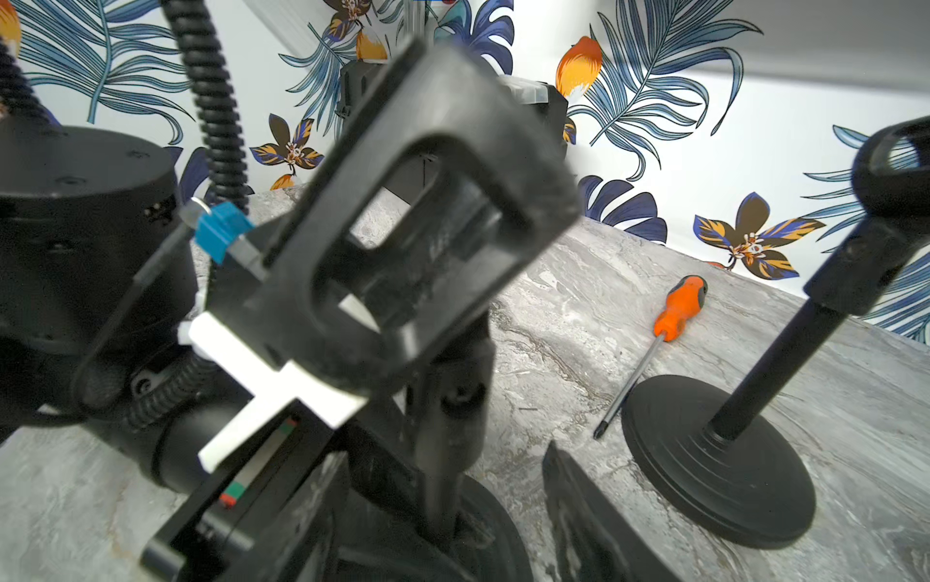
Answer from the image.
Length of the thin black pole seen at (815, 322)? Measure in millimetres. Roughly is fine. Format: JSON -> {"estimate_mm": 107}
